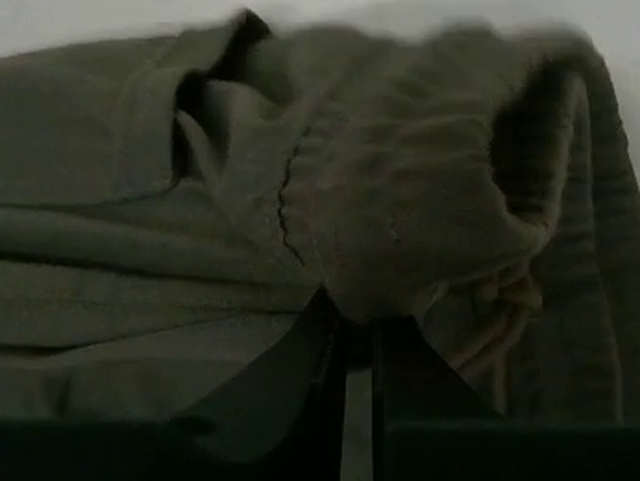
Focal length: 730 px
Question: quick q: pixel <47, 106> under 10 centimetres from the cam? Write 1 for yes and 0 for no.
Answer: 0

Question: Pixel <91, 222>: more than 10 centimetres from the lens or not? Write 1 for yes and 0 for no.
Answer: 1

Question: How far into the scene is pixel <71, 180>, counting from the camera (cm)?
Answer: 23.6 centimetres

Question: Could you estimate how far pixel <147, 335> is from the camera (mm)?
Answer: 241 millimetres

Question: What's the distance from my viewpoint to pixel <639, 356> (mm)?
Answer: 214 millimetres

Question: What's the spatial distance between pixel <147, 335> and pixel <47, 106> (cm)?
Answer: 8.0 centimetres

